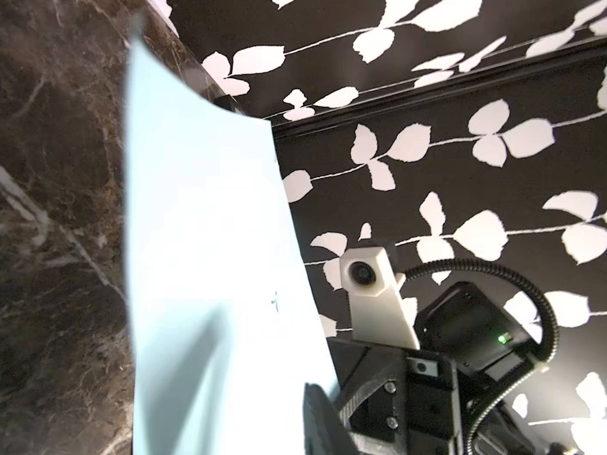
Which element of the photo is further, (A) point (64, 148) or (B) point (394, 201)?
(B) point (394, 201)

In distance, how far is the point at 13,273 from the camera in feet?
0.380

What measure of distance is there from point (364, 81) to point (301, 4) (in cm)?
28.6

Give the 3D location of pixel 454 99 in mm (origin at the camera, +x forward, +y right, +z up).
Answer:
(760, 343, 281)

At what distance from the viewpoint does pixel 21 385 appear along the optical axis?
0.113 metres

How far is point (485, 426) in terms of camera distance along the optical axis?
0.271 m

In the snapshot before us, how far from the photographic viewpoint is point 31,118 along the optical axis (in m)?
0.135

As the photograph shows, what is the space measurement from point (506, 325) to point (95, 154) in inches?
12.69

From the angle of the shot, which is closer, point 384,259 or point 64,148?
point 64,148

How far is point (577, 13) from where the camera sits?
23.10 inches

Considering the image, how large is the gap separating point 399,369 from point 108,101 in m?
0.274

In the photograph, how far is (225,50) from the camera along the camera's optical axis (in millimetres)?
429

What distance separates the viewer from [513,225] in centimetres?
74.9

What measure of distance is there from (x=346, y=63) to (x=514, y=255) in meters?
0.552

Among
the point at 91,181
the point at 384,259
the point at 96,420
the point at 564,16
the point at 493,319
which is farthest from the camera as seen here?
the point at 564,16

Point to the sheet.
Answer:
[205,249]

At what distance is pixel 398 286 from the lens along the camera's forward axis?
23.3cm

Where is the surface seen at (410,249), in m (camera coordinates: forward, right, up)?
(0.768, 0.251, -0.051)
